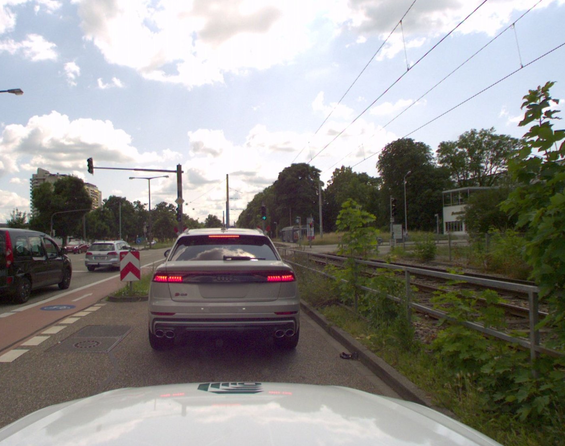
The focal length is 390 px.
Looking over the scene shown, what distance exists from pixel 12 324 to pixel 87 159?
1680 cm

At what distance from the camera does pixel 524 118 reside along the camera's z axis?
3.40 meters

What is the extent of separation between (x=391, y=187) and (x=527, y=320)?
2813 inches

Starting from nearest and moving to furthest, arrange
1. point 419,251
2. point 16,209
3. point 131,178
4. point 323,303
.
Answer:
point 323,303 < point 419,251 < point 131,178 < point 16,209

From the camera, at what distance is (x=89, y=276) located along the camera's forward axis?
1477 centimetres

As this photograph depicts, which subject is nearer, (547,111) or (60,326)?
(547,111)

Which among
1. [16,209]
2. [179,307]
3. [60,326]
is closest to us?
[179,307]

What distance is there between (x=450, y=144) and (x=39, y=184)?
239 ft

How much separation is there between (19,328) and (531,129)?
720 cm

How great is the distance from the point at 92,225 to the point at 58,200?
14536 mm

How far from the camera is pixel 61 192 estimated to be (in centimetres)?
5874

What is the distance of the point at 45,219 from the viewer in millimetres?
52945

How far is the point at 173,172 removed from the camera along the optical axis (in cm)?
2181

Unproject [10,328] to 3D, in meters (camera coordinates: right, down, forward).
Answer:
(-4.56, 1.75, 5.84)

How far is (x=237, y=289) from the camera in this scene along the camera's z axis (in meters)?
4.61

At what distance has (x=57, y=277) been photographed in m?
10.4

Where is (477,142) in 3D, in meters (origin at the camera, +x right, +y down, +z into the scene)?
(33.48, -13.98, 75.59)

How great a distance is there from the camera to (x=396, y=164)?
73.1 meters

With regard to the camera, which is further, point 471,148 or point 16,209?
point 471,148

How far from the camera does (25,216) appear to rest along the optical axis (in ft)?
190

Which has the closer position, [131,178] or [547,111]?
[547,111]

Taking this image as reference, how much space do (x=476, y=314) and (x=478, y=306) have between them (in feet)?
0.27

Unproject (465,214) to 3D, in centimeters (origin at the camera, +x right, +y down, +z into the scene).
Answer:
(1138, -50, 2718)
